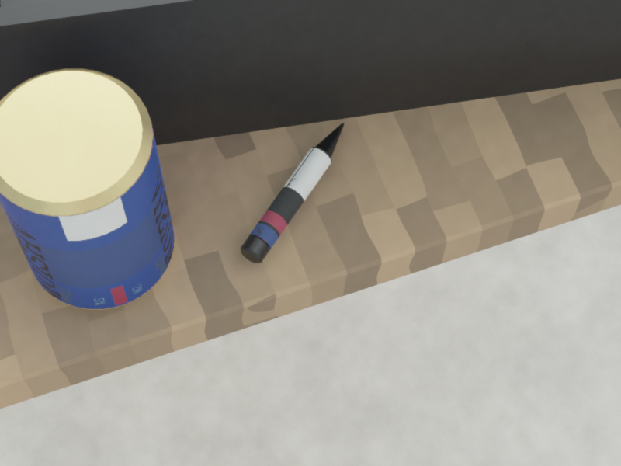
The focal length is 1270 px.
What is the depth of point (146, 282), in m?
0.620
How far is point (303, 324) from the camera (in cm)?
163.9
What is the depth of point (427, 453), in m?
1.563
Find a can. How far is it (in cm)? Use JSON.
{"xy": [84, 187], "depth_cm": 53.5}
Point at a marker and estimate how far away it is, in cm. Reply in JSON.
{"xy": [290, 199], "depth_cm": 64.3}
